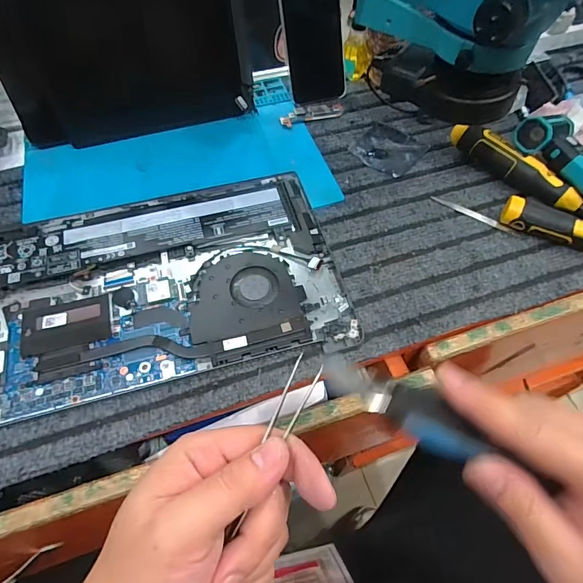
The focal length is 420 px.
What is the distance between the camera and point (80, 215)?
459 mm

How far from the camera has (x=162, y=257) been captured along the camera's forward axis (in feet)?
1.417

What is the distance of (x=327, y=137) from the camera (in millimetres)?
540

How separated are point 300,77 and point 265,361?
39.7cm

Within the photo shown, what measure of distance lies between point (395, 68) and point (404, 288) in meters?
0.211

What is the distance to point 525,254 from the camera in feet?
1.451

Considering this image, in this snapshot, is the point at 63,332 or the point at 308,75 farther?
the point at 308,75

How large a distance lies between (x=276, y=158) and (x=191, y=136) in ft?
0.392

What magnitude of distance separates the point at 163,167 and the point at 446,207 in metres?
0.342

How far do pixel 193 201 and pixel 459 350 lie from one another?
32.1 cm

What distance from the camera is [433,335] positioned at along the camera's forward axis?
1.300 feet

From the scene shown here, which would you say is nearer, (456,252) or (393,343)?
(393,343)

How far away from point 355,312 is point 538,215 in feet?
0.737

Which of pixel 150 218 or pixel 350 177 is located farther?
pixel 350 177

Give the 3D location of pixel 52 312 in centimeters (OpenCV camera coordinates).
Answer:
(-22.4, 1.9, 39.6)

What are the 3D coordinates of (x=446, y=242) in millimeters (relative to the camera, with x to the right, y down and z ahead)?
(168, -53, 451)

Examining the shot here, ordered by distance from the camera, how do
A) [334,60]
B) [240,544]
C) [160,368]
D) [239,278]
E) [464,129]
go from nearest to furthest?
1. [240,544]
2. [160,368]
3. [239,278]
4. [464,129]
5. [334,60]

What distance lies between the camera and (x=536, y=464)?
0.212 meters

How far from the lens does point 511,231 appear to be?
45.8 cm

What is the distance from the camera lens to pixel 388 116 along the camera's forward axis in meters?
0.568

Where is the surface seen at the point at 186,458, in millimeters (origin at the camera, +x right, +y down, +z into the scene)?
(-56, 89, 227)

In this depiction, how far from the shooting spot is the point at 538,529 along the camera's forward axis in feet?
0.696

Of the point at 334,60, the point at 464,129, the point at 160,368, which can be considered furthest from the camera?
the point at 334,60
